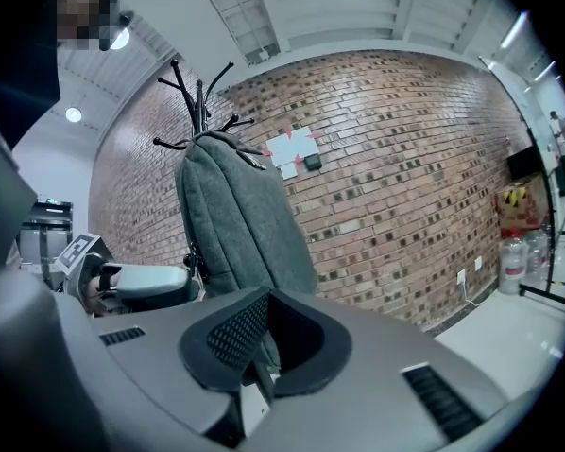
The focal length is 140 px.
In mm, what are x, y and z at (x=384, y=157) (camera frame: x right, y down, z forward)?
(646, -423, 745)

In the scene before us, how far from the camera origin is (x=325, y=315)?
7.0 centimetres

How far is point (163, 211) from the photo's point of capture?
1.158 meters

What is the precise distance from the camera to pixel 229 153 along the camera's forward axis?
0.708 ft

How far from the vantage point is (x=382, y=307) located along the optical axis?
29.52 inches

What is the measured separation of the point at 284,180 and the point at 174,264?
1248 mm

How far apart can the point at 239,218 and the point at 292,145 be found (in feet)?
2.836

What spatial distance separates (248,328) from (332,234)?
804 mm

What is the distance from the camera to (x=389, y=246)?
2.453 feet

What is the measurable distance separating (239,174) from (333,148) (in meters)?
0.828

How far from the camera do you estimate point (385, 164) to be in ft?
2.441

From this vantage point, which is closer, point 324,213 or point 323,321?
point 323,321

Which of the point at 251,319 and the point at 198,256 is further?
the point at 198,256

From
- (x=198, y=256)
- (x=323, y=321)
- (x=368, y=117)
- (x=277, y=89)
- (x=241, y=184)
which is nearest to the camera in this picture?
(x=323, y=321)

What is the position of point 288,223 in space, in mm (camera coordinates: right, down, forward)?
(11, -4, 265)

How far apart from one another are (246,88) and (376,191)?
1.368 metres

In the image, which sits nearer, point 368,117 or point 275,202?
point 275,202

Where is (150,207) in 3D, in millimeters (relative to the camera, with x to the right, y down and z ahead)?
(-1463, -192, 1226)

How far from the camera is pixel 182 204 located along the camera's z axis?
17.8 cm

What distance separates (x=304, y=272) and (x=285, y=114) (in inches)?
42.37

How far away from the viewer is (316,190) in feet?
2.743

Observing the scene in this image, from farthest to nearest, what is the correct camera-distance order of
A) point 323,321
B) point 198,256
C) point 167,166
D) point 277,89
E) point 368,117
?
point 167,166, point 277,89, point 368,117, point 198,256, point 323,321

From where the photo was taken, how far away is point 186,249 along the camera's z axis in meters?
1.078
